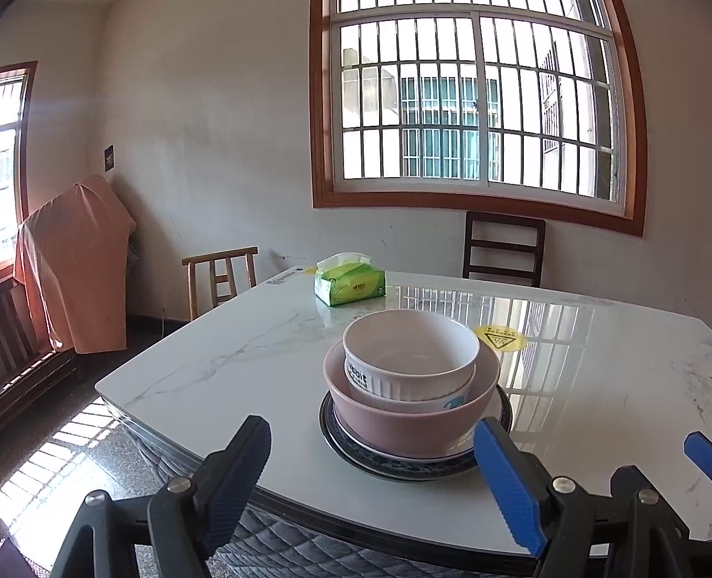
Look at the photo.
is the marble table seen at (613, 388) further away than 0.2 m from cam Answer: yes
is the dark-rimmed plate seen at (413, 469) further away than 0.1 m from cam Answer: yes
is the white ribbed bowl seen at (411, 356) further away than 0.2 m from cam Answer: yes
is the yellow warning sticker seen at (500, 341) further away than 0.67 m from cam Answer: no
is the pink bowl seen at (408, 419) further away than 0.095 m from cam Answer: yes
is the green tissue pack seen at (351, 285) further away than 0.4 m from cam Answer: yes
